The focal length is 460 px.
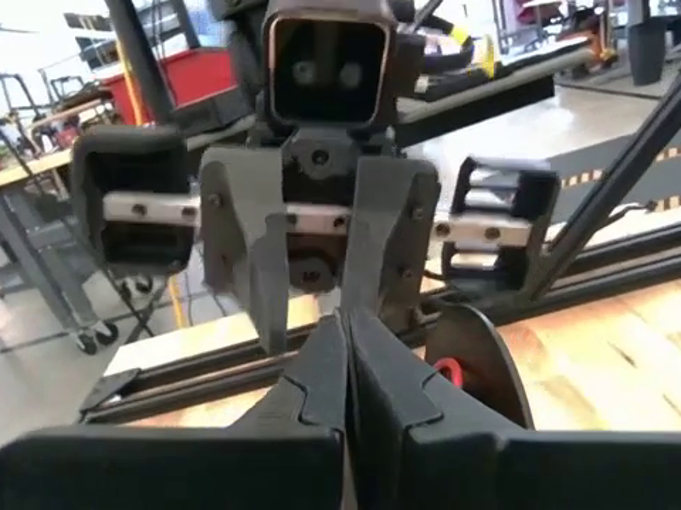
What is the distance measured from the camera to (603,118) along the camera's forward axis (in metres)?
3.268

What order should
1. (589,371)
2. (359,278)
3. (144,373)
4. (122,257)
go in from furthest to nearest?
1. (144,373)
2. (589,371)
3. (122,257)
4. (359,278)

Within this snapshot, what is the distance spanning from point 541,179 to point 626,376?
280 millimetres

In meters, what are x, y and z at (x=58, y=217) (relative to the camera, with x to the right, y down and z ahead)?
(-1.458, -0.195, 2.257)

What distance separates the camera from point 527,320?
0.479 metres

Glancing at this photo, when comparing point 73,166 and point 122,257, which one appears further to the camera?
point 122,257

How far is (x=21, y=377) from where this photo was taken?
2.269 m

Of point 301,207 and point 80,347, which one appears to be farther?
point 80,347

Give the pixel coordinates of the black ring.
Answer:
[480, 360]

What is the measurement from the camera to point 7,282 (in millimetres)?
2837

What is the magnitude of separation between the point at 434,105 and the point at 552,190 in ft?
2.150

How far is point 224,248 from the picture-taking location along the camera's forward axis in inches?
6.68

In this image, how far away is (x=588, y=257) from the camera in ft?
1.700

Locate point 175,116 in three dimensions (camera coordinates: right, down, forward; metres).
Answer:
(-0.291, -0.243, 0.786)

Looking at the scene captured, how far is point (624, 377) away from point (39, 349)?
2973 millimetres

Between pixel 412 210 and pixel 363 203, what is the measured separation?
0.069 feet

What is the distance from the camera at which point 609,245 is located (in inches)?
20.82

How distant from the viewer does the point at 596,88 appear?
3816 millimetres
